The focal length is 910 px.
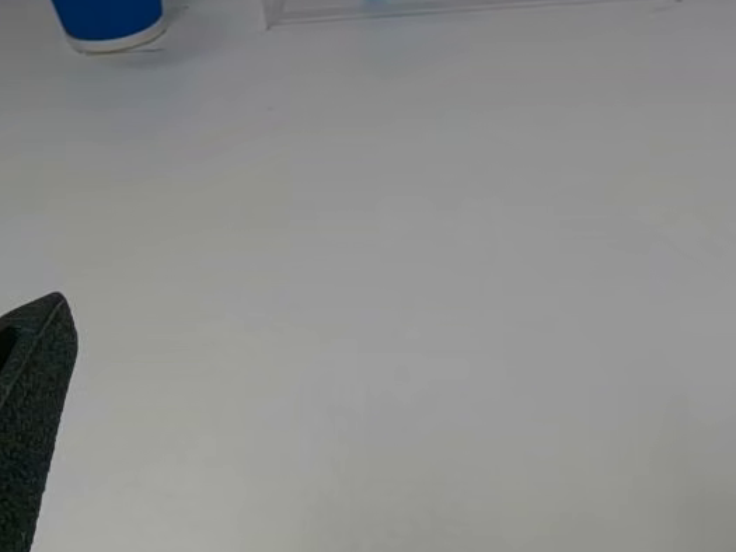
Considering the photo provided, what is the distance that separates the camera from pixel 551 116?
42.7 cm

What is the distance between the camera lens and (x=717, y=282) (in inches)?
12.76

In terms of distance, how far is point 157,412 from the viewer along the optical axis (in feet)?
0.975

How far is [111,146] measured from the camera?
44.5 cm

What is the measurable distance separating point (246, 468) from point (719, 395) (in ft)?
0.490

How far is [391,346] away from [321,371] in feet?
0.086

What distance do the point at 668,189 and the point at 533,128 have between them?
0.075 m

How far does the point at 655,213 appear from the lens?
360 millimetres

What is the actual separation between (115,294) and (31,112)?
0.179m

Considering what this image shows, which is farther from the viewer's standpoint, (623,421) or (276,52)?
(276,52)

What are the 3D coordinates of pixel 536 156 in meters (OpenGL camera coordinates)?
(0.074, 0.052, -0.401)

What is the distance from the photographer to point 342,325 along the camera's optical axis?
0.322 meters

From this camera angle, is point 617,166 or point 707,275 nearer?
point 707,275

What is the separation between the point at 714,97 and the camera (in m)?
0.431

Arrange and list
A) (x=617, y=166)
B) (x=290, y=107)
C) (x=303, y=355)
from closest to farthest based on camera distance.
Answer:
(x=303, y=355)
(x=617, y=166)
(x=290, y=107)

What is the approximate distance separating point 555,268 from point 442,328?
0.053 metres

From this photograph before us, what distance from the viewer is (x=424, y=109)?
44.5 centimetres

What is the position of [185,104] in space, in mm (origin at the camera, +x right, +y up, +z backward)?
(-93, 87, -471)

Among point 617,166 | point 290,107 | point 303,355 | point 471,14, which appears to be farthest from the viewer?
point 471,14

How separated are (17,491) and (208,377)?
210mm

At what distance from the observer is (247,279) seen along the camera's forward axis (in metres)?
0.350

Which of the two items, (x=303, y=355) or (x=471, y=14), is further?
(x=471, y=14)

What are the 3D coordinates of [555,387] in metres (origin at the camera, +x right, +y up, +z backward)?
(0.061, -0.036, -0.289)
